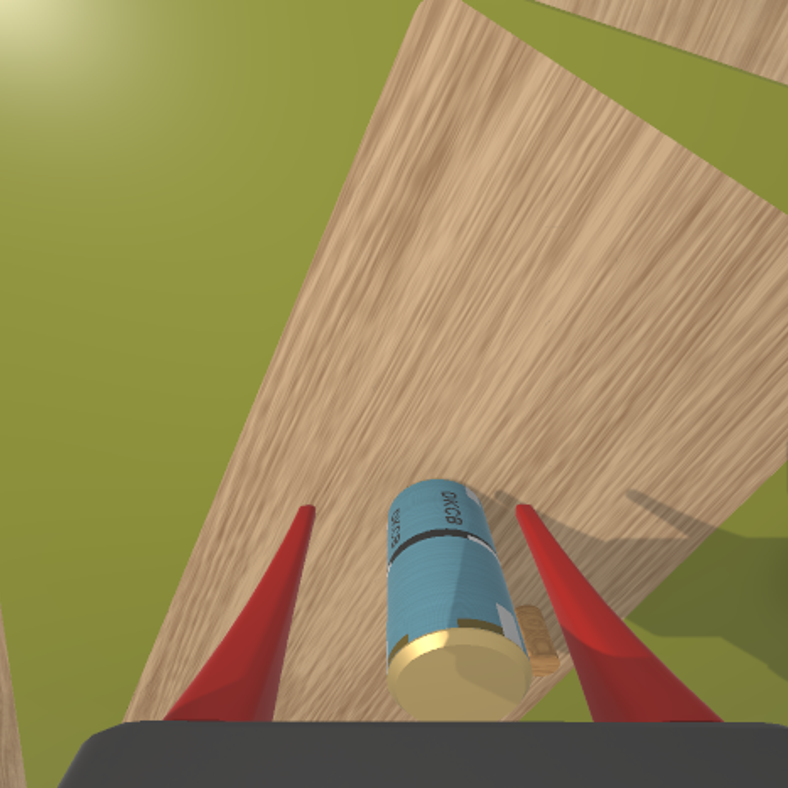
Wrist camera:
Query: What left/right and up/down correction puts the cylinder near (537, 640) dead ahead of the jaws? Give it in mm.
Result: Right: 97 mm; down: 173 mm.
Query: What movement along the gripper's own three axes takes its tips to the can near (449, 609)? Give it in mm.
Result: Right: 17 mm; down: 56 mm; forward: 3 mm.
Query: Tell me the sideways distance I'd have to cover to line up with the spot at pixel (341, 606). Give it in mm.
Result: Left: 46 mm.
